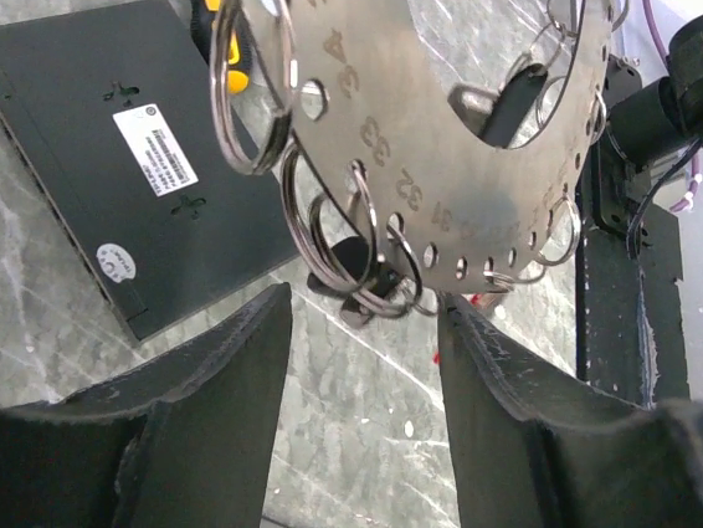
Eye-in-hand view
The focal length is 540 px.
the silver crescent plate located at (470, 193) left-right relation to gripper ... right
